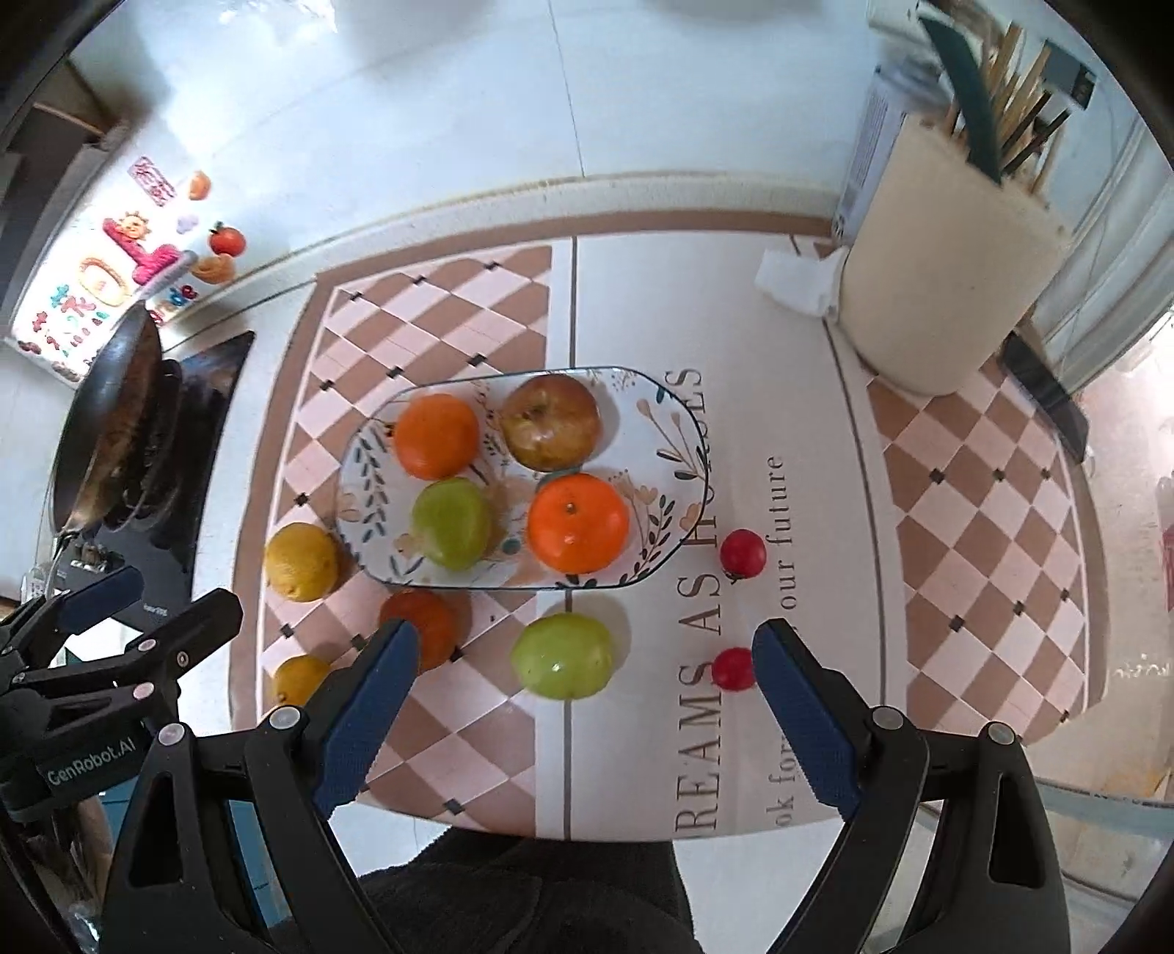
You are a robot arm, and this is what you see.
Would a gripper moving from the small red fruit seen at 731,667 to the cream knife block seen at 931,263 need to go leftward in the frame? no
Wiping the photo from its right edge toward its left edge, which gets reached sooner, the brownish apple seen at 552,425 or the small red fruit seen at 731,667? the small red fruit
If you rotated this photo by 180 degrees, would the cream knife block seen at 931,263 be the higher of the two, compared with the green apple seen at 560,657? no
